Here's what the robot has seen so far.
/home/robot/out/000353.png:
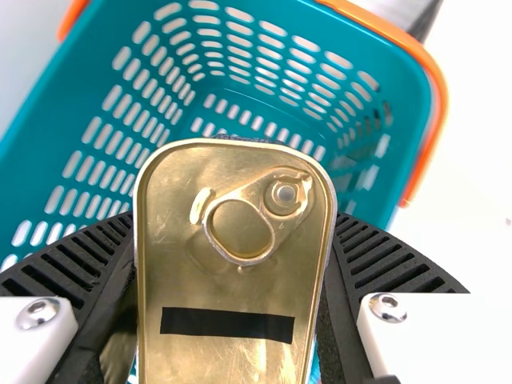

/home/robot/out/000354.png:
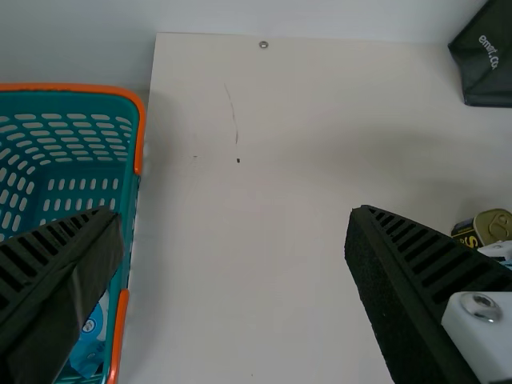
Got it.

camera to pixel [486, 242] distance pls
35.0 centimetres
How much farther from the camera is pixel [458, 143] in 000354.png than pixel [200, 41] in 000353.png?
12.0 centimetres
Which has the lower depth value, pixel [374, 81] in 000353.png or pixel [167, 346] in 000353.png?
pixel [167, 346] in 000353.png
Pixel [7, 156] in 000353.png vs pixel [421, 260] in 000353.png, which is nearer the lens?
pixel [421, 260] in 000353.png
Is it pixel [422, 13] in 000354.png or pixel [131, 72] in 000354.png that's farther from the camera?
pixel [131, 72] in 000354.png
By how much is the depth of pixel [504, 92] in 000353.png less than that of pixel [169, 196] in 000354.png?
12.1 centimetres
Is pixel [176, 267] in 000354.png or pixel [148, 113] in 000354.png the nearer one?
pixel [176, 267] in 000354.png
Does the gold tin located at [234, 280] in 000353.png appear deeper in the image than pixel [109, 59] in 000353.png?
no
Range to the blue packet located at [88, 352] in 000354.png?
41.0 centimetres
